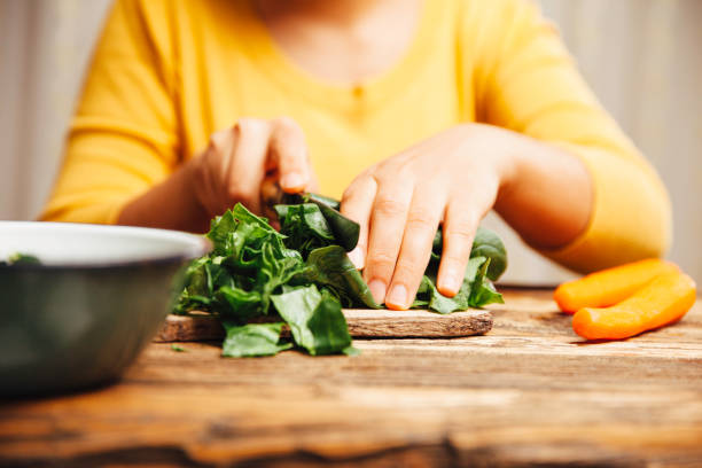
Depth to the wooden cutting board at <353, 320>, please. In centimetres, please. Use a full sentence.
From where the picture was taken, the wooden cutting board at <353, 320> is about 59.9 cm away.

